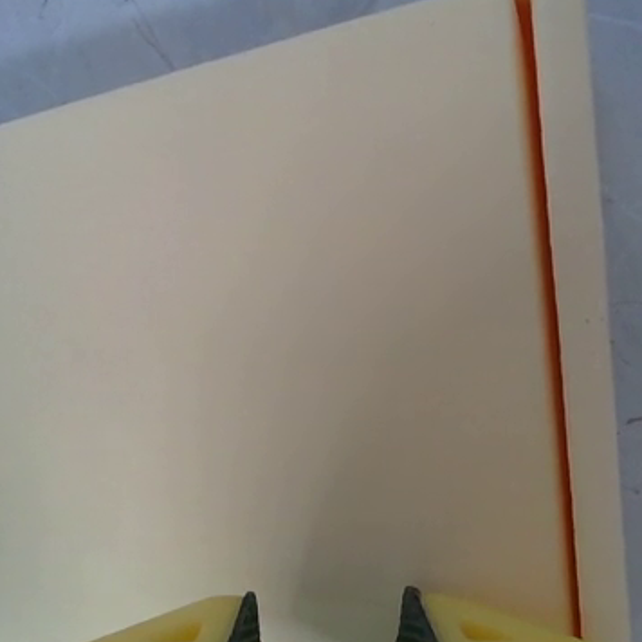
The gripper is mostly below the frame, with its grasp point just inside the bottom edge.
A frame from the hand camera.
Prompt: What is the depth gap between the gripper fingertips and the paper box seen at (x=166, y=381), along the approach direction only? A rough figure will do.
Response: 24mm.

Prompt: How much left-right adjustment before the fingers are lined up with the paper box seen at (x=166, y=381)? A rough figure will do.
Response: 24mm to the left.

Prompt: up or down in the picture so the gripper points at the paper box seen at (x=166, y=381)
Response: Up.

